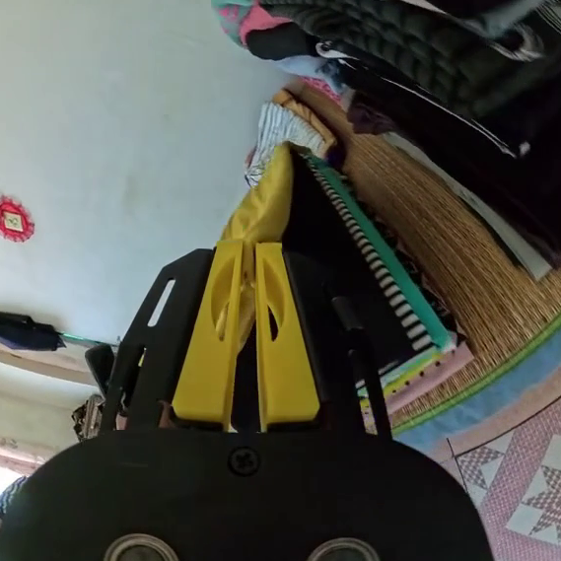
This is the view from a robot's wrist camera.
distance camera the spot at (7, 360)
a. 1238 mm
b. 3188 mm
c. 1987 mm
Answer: c.
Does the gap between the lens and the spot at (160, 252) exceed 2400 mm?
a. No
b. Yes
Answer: a.
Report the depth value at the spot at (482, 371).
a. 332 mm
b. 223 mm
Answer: a.
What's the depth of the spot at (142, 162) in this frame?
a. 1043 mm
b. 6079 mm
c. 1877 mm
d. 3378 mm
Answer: a.
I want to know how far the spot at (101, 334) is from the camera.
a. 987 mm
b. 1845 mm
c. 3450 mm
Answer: b.
